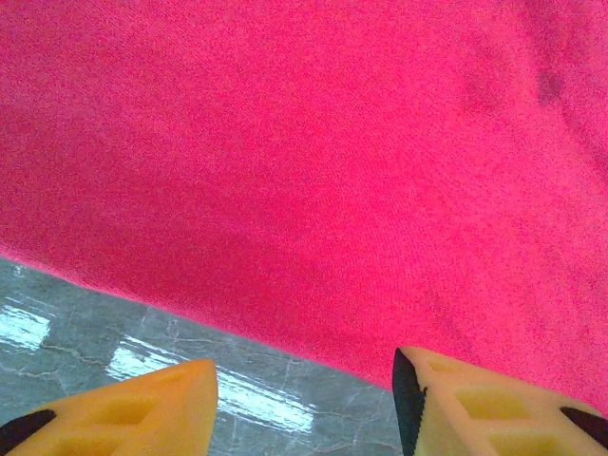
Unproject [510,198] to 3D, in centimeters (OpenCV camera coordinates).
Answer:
(9.1, -1.3, 16.0)

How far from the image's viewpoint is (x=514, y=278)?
170 millimetres

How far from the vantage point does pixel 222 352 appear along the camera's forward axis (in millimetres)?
134

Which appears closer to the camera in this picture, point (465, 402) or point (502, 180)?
point (465, 402)

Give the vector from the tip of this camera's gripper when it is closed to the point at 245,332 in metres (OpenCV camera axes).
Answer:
(-0.021, 0.003, 0.042)

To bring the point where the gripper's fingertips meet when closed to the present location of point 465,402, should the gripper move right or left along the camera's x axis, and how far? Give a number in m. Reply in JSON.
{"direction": "right", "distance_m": 0.030}

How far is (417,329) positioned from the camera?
0.522 feet

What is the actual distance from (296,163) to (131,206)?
0.180 ft

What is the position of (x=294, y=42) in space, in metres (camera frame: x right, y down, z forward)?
(-0.002, -0.060, 0.120)

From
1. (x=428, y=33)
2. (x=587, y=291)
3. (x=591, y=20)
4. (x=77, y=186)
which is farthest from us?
(x=587, y=291)

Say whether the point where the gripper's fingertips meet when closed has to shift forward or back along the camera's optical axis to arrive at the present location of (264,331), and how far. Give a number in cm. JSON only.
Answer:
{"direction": "forward", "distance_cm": 4.4}

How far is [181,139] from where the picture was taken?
116 millimetres

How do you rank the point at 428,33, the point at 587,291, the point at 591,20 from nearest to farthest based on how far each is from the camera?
1. the point at 428,33
2. the point at 591,20
3. the point at 587,291

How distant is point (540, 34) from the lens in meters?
0.148

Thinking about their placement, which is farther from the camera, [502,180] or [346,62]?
[502,180]

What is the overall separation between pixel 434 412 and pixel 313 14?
0.117 meters

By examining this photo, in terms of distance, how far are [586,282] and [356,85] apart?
0.157 metres

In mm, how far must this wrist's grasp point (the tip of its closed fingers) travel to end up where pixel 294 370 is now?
55

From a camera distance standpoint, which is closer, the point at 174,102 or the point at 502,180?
the point at 174,102

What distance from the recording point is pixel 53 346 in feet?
0.383

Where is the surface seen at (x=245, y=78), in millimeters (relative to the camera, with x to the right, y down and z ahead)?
(-17, -48, 118)

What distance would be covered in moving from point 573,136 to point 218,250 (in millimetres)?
160

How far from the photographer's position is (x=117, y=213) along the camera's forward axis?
0.375 feet

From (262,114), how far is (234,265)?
2.03 inches

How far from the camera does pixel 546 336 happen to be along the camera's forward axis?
0.184 meters

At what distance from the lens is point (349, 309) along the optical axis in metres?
0.147

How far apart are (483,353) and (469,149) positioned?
0.312ft
